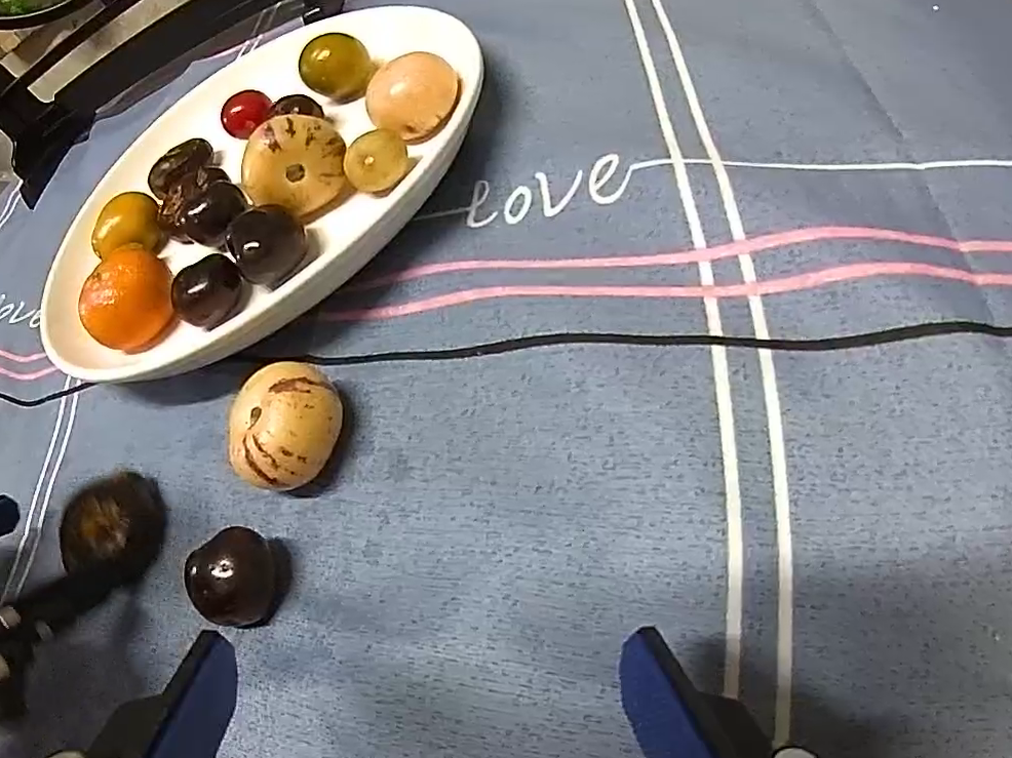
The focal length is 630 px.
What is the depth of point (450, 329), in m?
0.204
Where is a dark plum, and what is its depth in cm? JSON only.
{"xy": [236, 575], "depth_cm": 18.0}
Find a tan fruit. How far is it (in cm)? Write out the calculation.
Location: (284, 424)
Opposite edges: (285, 362), (285, 491)
Apparent size = 491 - 362 = 129 px
Physical size ≈ 4.0 cm
Distance from the camera = focal length × physical size / apparent size = 630 × 4.0 / 129 = 19.5 cm
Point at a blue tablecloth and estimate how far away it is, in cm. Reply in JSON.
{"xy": [903, 524], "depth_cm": 12.1}
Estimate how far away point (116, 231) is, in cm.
27.9
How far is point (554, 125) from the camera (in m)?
0.221
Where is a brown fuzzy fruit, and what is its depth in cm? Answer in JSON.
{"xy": [110, 521], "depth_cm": 21.2}
